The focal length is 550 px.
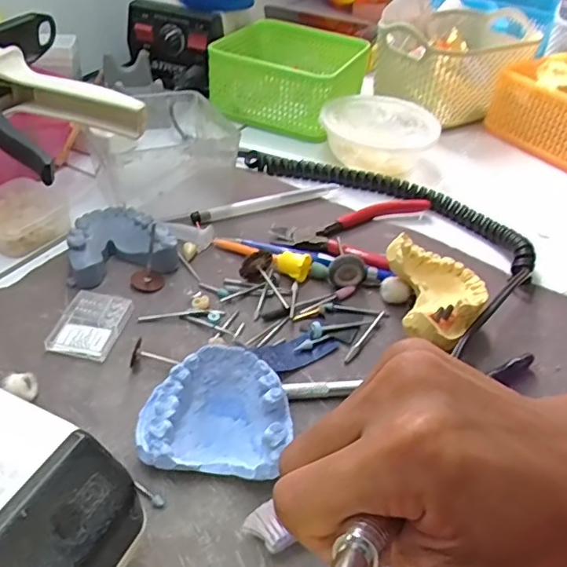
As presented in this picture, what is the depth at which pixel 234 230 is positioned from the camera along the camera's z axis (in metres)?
0.41

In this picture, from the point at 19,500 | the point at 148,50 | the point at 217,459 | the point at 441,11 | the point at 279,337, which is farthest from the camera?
the point at 441,11

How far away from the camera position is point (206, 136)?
0.45m

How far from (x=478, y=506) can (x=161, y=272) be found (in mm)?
253

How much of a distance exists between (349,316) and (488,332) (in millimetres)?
88

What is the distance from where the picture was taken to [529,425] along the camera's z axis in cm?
17.8

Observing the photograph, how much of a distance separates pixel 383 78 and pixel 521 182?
0.18 meters

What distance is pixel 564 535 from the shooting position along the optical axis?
0.556 ft

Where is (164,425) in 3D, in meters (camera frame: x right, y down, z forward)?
(-0.054, 0.064, 0.249)

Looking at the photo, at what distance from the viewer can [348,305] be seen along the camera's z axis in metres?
0.35

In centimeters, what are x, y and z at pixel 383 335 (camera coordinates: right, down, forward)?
(6.1, 3.2, 33.9)

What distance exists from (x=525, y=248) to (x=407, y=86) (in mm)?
252

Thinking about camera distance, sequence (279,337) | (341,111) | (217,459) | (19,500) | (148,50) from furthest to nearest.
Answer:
(148,50)
(341,111)
(279,337)
(217,459)
(19,500)

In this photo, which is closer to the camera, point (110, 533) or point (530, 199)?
point (110, 533)

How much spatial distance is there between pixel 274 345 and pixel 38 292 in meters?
0.15

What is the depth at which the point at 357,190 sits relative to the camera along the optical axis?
46.4 cm

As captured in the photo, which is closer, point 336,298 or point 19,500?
point 19,500

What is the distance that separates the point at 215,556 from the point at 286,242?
219mm

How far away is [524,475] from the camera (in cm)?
16.1

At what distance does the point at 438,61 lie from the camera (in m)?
0.52

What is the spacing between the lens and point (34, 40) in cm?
45.7

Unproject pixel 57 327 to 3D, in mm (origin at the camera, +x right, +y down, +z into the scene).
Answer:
(-128, 25, 315)
